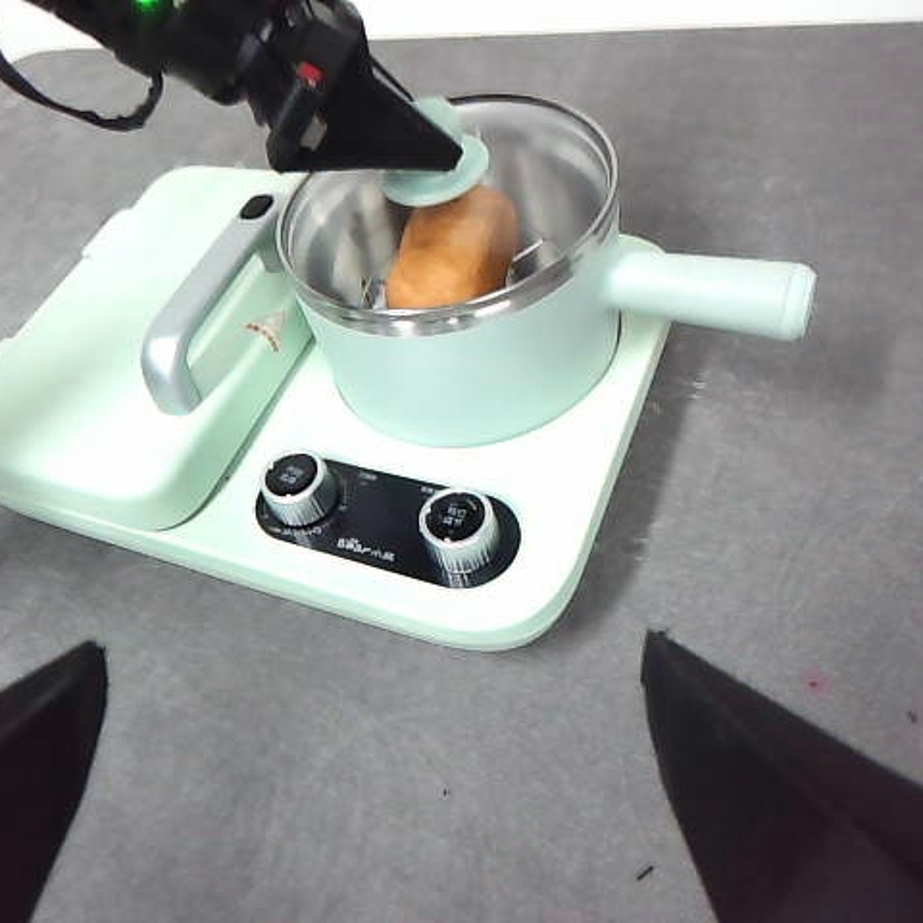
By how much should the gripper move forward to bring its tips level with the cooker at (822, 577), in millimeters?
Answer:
Approximately 244 millimeters.
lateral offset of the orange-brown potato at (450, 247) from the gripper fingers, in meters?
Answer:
That's 0.035 meters right.
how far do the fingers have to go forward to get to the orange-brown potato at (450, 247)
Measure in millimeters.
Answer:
Approx. 297 millimeters.
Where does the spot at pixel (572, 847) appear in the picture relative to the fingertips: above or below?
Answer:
The spot at pixel (572, 847) appears below the fingertips in the picture.
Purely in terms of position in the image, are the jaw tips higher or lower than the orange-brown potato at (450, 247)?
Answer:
In the image, the jaw tips appear lower than the orange-brown potato at (450, 247).
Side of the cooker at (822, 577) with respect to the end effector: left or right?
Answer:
Right, judging by the image.
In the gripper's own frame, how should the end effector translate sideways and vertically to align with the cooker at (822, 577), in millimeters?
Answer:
It's 203 millimeters right and 121 millimeters down.
